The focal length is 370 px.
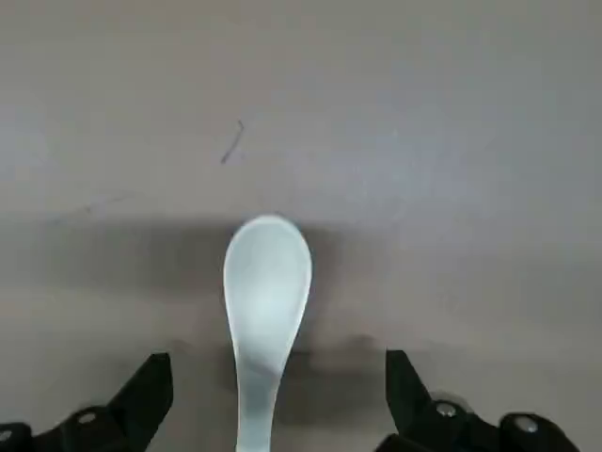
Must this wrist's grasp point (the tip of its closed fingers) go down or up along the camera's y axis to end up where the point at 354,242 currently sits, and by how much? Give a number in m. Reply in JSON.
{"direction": "up", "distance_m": 0.048}

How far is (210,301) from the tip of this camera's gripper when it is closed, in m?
0.040

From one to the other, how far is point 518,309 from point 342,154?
0.105 metres

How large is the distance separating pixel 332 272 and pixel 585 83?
138mm

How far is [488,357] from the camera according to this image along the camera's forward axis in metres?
0.163

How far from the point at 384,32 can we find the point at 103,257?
0.160 m

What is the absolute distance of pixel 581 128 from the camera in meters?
0.159

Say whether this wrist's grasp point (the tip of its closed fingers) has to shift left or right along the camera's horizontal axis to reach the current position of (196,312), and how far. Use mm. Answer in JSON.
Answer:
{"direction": "left", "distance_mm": 39}

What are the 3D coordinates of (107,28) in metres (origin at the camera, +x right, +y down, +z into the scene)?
(-0.086, -0.088, 0.160)

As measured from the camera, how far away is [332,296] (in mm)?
163

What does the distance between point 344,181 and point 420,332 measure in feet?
0.249

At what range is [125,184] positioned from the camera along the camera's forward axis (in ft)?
0.534

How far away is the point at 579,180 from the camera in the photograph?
0.160 meters

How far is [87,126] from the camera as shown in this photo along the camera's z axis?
16.2 centimetres

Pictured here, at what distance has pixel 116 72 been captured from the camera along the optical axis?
16.1 cm

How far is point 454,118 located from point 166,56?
0.427ft

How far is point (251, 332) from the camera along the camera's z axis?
14.6 cm

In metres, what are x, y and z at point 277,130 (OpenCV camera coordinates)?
(-0.011, -0.043, 0.161)

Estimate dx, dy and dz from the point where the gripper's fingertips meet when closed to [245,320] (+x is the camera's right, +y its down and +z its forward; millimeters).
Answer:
(-14, -17, -10)

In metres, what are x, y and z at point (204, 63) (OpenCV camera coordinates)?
(-0.043, -0.073, 0.160)

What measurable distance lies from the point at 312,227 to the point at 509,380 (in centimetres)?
11.3

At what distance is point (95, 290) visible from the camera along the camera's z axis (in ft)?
0.540
